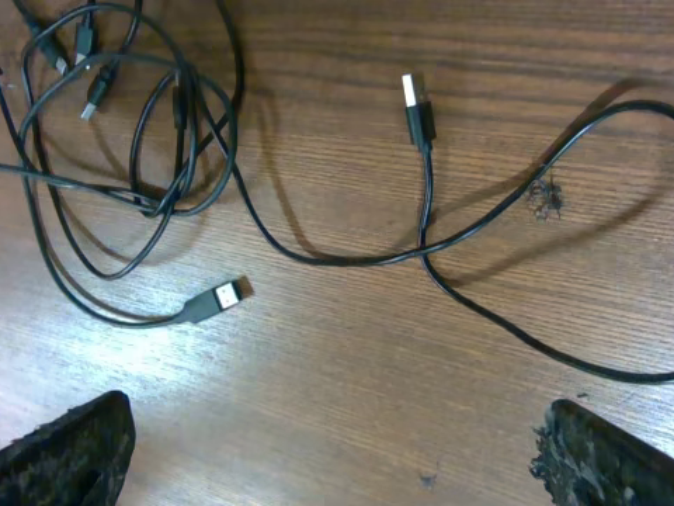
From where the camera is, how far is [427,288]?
0.709 feet

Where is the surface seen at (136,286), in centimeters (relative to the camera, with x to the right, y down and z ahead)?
(-12.6, 2.1, 28.7)

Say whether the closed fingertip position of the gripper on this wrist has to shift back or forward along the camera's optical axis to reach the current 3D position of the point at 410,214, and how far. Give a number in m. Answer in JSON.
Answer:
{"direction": "forward", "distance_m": 0.118}

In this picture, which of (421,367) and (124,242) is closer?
(421,367)

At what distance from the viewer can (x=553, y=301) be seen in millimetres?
195

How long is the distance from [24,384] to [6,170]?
162mm

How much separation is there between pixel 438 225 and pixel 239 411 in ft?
0.536

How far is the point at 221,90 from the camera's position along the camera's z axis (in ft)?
0.774

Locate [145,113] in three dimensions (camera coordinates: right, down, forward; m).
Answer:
(-0.109, -0.080, 0.260)

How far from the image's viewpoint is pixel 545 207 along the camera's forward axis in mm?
190

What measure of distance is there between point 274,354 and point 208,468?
10.0cm

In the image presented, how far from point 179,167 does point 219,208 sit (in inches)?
1.34

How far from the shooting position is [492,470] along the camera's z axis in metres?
0.219

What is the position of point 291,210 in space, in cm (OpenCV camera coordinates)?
(-2.4, -2.2, 23.6)

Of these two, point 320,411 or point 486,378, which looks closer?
point 486,378

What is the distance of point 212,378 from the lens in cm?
27.7

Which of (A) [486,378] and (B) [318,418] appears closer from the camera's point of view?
(A) [486,378]

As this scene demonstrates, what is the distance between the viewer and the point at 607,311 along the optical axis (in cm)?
18.8

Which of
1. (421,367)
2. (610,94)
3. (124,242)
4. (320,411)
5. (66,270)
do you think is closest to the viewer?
(610,94)

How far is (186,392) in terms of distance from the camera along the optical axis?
287mm

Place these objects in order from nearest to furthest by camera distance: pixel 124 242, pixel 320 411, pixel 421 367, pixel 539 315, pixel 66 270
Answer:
pixel 539 315 < pixel 421 367 < pixel 320 411 < pixel 124 242 < pixel 66 270

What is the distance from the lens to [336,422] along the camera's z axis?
0.248 metres

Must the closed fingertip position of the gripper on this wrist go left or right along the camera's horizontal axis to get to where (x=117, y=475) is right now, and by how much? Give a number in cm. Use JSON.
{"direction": "left", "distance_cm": 4.4}

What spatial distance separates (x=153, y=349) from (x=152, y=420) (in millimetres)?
52

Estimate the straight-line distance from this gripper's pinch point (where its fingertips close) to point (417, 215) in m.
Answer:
0.133

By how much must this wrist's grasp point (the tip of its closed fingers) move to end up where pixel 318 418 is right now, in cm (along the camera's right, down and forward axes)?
(-1.1, 5.7, 15.8)

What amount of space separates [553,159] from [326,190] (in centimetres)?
10.3
